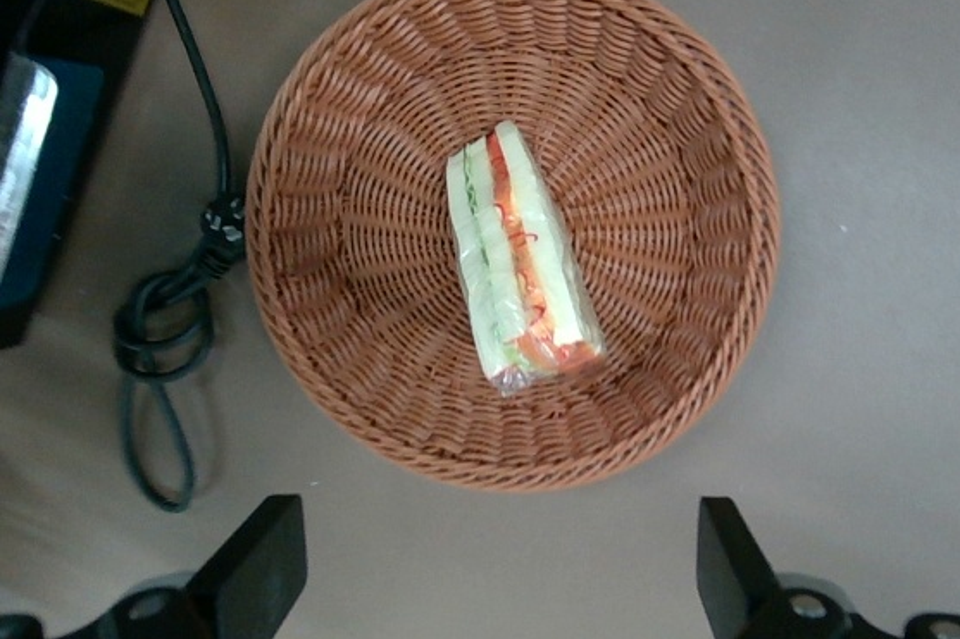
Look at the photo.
**Question:** Which direction, right or left, would a robot push the sandwich to get it to the basket at pixel (343, 128)?
A. left
B. right
**Answer:** A. left

**Question:** Can you tell me if the basket at pixel (343, 128) is narrow enough for a gripper that opens to 12 cm?
A. Yes
B. No
**Answer:** B. No

**Question:** From what you can see on screen, is the basket at pixel (343, 128) up or down from the sandwich?
A. down
B. up
**Answer:** B. up

